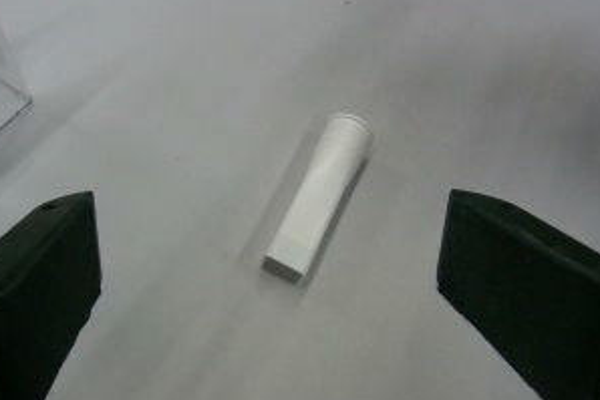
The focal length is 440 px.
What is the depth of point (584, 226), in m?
0.235
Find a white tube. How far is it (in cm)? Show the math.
Position in the image: (347, 137)
Edges: (300, 188), (336, 205)
Apparent size = √((336 − 300)² + (205 − 188)²) = 40 px
Physical size ≈ 1.9 cm
Distance = focal length × physical size / apparent size = 440 × 1.9 / 40 = 20.9 cm
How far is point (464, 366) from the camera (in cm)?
19.2
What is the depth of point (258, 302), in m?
0.198
